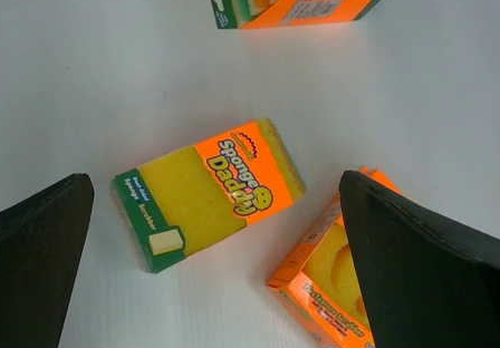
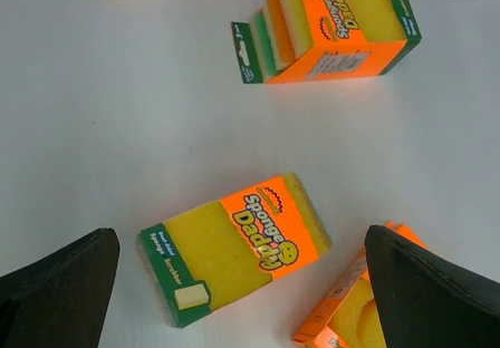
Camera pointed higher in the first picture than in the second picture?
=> no
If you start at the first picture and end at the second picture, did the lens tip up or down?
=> up
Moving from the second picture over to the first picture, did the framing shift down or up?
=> down
